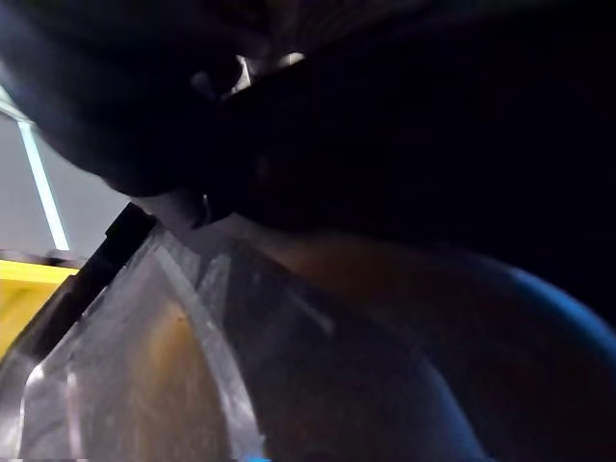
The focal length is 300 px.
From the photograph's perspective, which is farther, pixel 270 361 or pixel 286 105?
pixel 270 361

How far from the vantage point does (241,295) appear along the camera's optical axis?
10.1cm

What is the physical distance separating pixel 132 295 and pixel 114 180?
0.125 meters

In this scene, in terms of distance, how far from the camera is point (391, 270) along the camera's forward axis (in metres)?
0.072

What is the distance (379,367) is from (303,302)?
25 millimetres

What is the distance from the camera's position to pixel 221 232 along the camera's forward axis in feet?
0.323

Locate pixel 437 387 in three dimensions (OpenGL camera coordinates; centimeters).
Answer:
(2.8, -2.8, -6.0)

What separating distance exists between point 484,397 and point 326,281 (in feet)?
0.131

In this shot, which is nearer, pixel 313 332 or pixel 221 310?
pixel 313 332

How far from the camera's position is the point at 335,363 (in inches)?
2.84

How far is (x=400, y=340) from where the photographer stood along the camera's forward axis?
2.64 inches

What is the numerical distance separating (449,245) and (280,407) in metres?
0.058

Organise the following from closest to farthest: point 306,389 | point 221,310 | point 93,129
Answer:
point 93,129, point 306,389, point 221,310

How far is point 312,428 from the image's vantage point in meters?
0.071

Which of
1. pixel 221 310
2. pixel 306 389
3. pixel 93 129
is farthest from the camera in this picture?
pixel 221 310

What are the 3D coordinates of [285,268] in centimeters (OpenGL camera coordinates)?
(-0.2, -0.6, -8.5)

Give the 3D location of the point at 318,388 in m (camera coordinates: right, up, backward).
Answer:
(0.006, -0.035, -0.074)

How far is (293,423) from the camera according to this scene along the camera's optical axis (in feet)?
0.246

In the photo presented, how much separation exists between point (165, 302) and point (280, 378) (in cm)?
6.1

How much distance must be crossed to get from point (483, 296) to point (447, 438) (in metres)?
0.028

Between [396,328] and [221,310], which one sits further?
[221,310]

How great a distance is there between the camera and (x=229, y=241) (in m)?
0.101

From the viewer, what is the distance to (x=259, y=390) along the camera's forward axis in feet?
0.283
